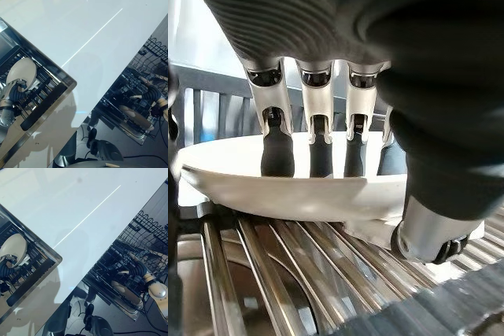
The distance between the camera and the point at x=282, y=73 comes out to 4.9 in.
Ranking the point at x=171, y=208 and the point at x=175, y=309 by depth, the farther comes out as the point at x=171, y=208.
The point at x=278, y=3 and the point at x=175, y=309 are 4.7 in apart.
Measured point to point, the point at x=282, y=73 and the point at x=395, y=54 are 3.3 in apart.
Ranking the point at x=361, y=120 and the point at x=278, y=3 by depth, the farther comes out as the point at x=361, y=120.
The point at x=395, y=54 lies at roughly 2.2 in from the camera.
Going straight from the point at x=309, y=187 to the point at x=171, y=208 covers 2.8 in.
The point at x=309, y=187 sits 4.8 in from the camera.
